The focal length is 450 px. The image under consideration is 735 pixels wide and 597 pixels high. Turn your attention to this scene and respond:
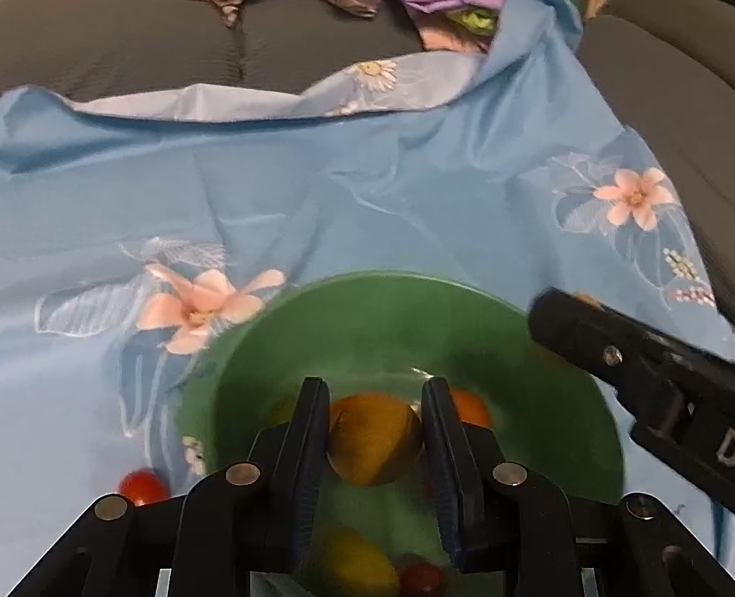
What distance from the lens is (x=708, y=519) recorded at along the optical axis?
0.251 meters

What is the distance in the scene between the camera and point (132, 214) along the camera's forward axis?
367 millimetres

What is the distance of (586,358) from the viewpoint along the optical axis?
0.364 feet

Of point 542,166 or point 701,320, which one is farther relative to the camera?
point 542,166

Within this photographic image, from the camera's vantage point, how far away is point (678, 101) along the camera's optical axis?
1.803 feet

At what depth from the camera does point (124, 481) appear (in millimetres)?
193

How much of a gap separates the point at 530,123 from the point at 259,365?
0.553m

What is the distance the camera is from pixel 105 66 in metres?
0.399

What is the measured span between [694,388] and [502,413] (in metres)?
0.223

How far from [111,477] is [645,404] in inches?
9.96

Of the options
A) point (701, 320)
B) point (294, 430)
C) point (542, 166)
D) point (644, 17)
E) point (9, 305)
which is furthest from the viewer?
point (644, 17)

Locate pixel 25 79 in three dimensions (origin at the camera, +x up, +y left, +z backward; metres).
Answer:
(0.235, 0.383, -0.341)

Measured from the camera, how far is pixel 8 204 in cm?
34.0

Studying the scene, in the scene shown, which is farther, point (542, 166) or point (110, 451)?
point (542, 166)

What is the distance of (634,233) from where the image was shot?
19.49 inches

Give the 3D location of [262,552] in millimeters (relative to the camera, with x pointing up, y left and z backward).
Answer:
(-45, 18, -68)

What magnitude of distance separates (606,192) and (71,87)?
690 millimetres
